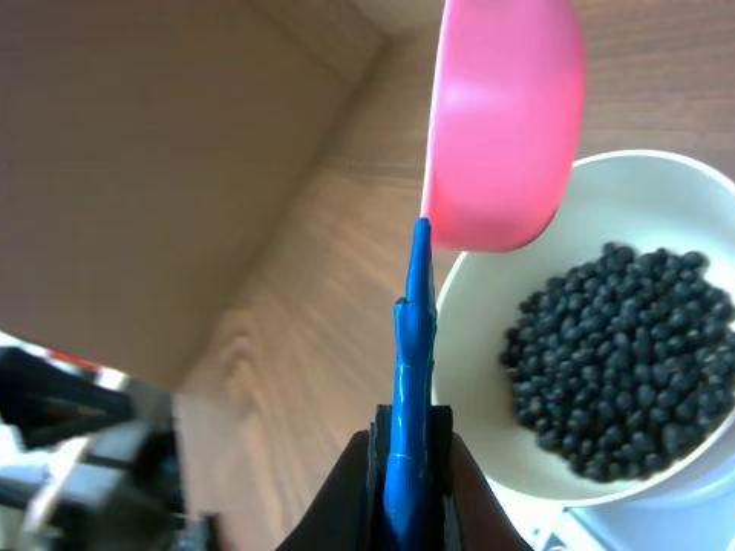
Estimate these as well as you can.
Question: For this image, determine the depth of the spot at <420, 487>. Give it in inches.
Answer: About 2.8 inches from the camera.

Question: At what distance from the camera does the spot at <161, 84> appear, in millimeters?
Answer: Approximately 822 millimeters.

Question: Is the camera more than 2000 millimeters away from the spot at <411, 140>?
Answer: no

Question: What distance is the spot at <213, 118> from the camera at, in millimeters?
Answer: Approximately 862 millimeters.

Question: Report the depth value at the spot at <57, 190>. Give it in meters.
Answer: The spot at <57, 190> sits about 0.820 meters away.

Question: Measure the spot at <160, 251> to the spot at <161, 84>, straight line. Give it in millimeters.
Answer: I get 278 millimeters.

